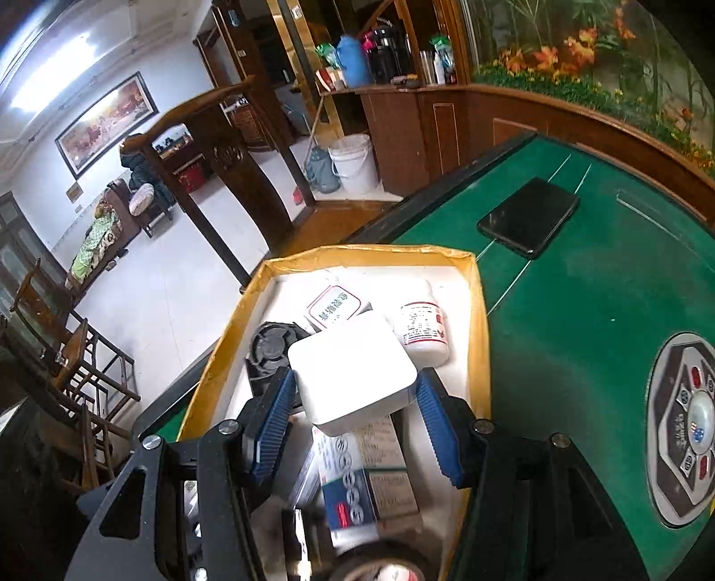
Prompt: To slide the black phone away from the centre of the photo, which side of it should you push on, right or left?
Options: right | left
Response: left

Prompt: After mirroring the image top-to-bottom, is the black phone on the right or left side?
Options: left | right
Response: right

